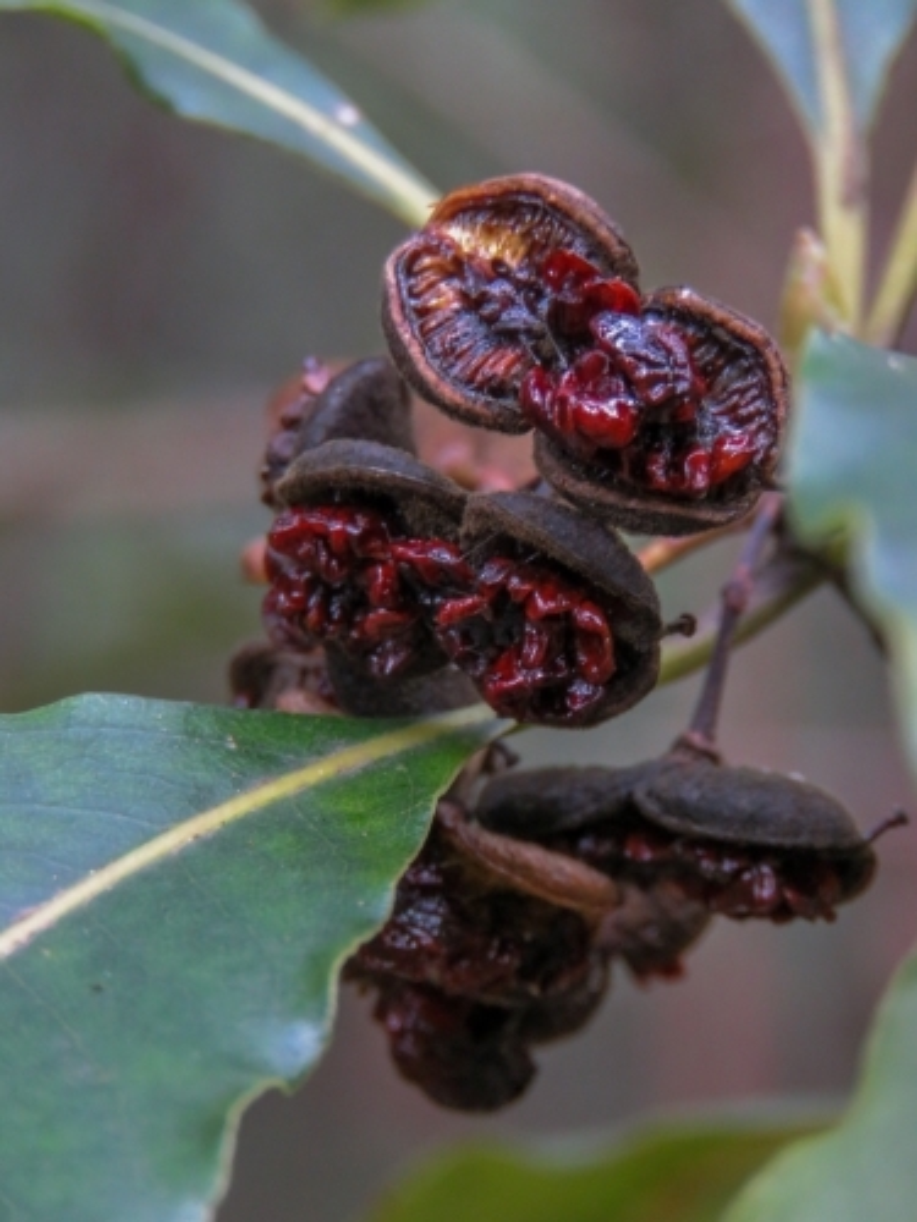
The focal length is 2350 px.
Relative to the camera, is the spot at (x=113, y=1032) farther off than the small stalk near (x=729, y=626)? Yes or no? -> no
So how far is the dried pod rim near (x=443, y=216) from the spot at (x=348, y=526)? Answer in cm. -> 1.5 cm
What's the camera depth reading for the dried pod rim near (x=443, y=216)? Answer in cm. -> 10.8 cm
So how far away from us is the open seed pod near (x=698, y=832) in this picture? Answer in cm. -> 10.6 cm
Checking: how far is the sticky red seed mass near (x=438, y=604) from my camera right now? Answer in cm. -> 10.4 cm
